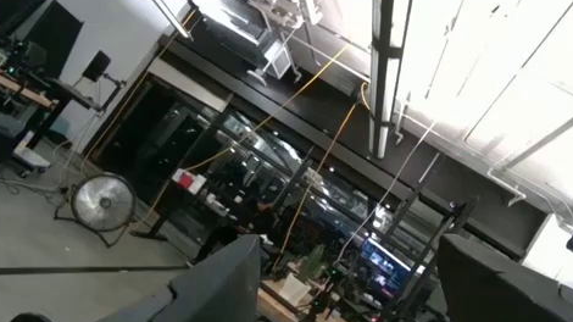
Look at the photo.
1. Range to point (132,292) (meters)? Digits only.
3.138
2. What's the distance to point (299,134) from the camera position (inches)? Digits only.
211.9
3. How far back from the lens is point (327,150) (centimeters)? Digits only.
527.1
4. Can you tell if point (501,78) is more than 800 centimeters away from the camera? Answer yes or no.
no
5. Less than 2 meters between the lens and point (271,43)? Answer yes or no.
no
